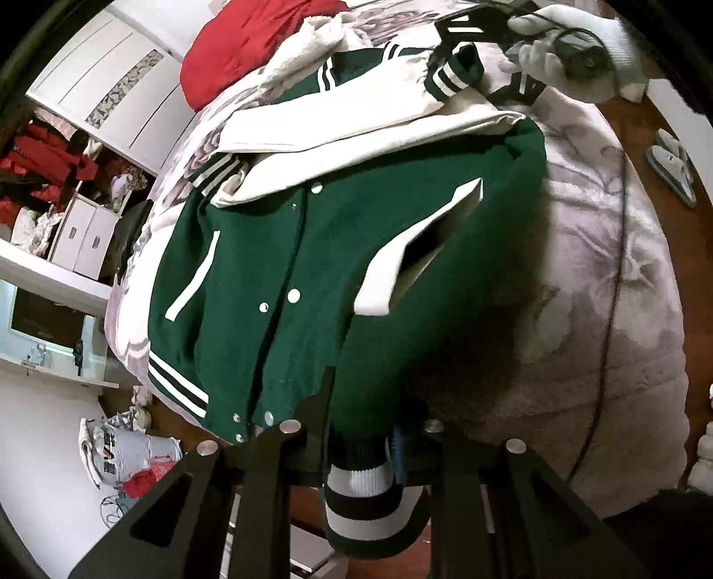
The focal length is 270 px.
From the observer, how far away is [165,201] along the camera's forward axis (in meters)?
0.596

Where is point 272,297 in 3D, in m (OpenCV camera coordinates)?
(-0.089, -0.006, 0.276)

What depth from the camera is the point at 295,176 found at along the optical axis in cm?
28.7

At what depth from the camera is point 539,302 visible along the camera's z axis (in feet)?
0.580

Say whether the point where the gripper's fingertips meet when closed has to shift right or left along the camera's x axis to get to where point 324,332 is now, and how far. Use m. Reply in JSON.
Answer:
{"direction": "left", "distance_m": 0.029}

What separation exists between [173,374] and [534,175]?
0.448 meters

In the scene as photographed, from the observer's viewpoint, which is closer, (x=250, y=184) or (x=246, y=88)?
(x=250, y=184)

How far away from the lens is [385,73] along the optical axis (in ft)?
1.009

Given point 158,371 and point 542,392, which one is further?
point 158,371

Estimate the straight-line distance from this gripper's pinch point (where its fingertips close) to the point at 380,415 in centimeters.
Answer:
4.9

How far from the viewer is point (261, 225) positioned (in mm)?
311

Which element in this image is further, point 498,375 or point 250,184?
point 250,184

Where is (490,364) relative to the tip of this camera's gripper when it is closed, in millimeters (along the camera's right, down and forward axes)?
(100, 11, 53)

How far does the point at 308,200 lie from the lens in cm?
29.1

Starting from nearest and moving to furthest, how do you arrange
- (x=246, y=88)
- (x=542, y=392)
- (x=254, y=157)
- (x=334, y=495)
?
1. (x=334, y=495)
2. (x=542, y=392)
3. (x=254, y=157)
4. (x=246, y=88)

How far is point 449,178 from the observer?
22.8 cm

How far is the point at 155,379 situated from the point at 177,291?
0.458ft

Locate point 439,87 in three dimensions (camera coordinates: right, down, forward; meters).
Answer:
(0.087, -0.227, 0.212)

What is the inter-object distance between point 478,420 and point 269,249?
0.269m

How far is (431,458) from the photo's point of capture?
0.218ft

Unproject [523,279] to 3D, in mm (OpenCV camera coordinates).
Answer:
(132, -18, 187)

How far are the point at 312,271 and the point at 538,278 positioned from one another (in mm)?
208

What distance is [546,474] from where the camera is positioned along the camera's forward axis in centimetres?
4.8

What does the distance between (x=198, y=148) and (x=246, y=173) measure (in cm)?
47.1

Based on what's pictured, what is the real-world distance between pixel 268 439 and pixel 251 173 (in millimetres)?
366

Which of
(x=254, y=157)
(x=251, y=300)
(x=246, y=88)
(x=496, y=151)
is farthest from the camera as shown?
(x=246, y=88)

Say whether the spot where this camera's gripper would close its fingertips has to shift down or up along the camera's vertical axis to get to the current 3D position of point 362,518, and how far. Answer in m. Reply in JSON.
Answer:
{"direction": "down", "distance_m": 0.048}
